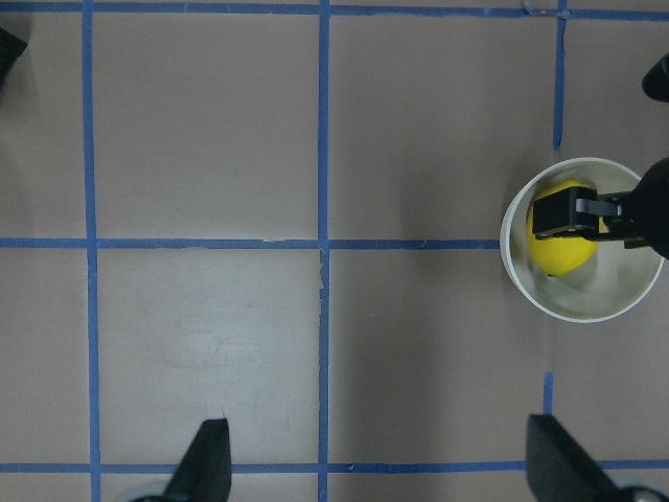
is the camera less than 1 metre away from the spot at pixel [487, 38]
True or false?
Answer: True
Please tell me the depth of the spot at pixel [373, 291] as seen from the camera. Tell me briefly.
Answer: About 0.507 metres.
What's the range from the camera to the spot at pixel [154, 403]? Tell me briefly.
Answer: Somewhere near 0.507 metres.
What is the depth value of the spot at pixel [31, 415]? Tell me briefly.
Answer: 0.504 metres.
